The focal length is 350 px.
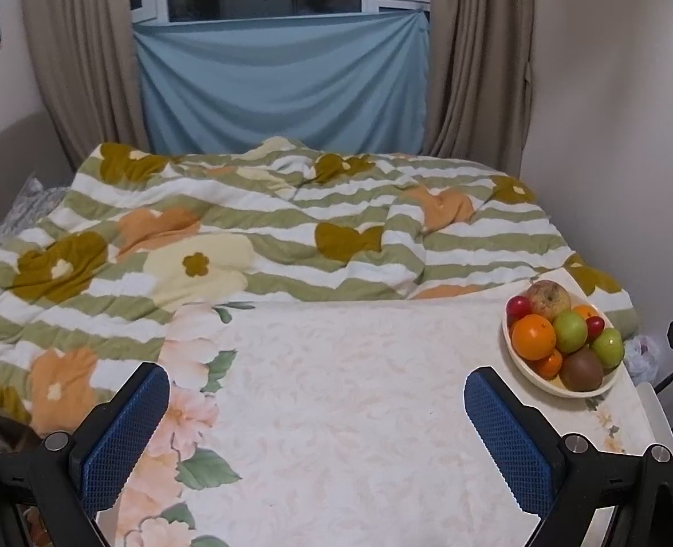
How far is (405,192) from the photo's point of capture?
106.2 cm

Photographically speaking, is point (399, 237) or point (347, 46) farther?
point (347, 46)

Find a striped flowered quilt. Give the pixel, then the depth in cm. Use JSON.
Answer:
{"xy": [264, 237], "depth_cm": 87.0}

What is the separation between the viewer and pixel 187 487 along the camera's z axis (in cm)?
28.7

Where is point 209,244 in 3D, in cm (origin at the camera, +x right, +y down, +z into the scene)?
(-31.4, -7.2, 83.3)

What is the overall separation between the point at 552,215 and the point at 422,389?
1.16m

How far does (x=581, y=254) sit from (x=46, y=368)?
1600 mm

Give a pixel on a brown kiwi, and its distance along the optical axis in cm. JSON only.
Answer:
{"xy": [582, 370], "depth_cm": 35.0}

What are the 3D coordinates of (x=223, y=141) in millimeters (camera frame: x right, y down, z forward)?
(-523, -616, 1511)

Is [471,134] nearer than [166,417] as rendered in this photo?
No

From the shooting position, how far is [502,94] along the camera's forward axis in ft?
4.17

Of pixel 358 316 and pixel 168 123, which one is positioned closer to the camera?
pixel 358 316

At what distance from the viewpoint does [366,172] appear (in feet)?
3.92

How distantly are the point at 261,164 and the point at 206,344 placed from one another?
0.93 metres

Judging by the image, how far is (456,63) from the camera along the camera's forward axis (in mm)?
1201

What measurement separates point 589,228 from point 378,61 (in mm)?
1092

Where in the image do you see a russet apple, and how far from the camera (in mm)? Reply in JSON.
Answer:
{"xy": [548, 298], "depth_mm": 413}

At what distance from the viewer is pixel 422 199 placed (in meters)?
1.01

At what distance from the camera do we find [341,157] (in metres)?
1.30

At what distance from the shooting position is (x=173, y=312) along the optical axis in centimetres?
73.4

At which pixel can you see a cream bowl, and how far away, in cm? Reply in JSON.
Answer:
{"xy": [522, 363], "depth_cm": 37.3}

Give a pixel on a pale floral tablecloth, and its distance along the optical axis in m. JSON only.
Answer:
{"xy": [333, 432], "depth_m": 0.349}
